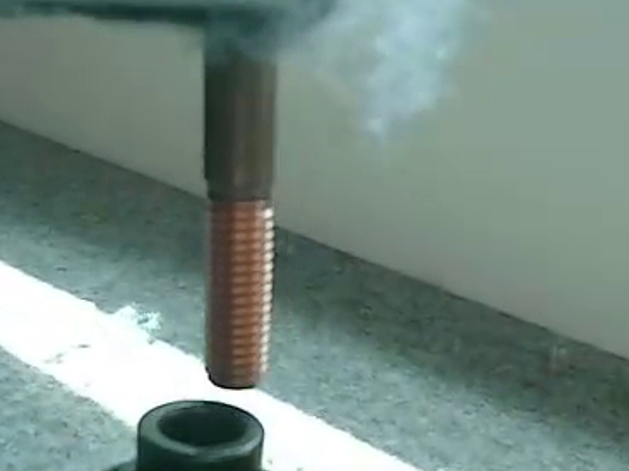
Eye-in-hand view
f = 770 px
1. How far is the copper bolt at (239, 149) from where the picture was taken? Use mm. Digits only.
106
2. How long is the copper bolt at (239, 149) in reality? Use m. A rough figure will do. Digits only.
0.05
